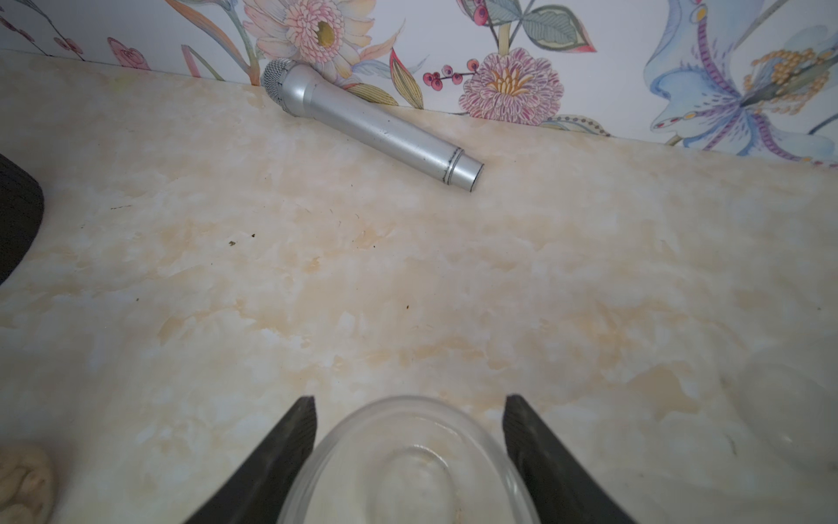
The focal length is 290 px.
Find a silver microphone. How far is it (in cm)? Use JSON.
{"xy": [307, 95], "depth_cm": 27.8}
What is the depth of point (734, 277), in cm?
21.9
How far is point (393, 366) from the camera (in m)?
0.20
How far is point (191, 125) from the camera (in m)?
0.32
